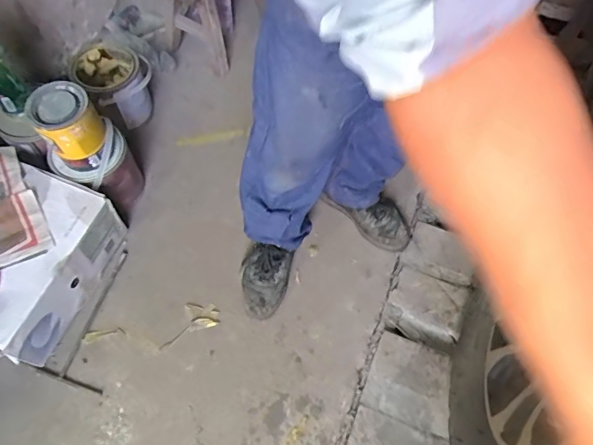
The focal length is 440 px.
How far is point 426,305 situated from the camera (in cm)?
100.6

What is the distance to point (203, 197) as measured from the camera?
1.125 meters

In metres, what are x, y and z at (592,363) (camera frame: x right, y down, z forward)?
(0.127, 0.060, 0.190)

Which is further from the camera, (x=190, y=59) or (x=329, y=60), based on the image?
(x=190, y=59)

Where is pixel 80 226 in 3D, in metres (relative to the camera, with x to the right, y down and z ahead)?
(-0.423, 0.007, 0.866)

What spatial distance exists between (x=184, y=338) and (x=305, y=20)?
68.8 centimetres

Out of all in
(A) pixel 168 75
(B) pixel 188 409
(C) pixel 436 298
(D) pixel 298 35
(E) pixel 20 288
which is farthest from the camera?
(A) pixel 168 75

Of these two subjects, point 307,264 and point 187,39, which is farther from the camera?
point 187,39

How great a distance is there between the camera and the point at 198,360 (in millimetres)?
914

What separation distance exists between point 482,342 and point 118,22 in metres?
1.293

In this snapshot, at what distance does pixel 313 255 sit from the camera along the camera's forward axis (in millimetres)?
1031

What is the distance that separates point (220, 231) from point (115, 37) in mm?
651

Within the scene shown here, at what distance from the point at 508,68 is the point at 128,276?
3.060 feet

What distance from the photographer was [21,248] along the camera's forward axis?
2.702 ft

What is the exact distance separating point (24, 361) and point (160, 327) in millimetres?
248

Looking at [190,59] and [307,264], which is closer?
[307,264]

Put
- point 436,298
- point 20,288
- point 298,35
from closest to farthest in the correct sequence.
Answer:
1. point 298,35
2. point 20,288
3. point 436,298

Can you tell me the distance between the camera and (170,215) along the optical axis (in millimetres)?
1083

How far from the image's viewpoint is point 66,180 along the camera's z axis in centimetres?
89.7

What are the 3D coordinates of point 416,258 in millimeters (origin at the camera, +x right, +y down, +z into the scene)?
(289, 87, 1070)

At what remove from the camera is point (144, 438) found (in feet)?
2.763

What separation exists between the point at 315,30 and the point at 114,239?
2.309 ft

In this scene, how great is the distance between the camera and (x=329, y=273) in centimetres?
102.2
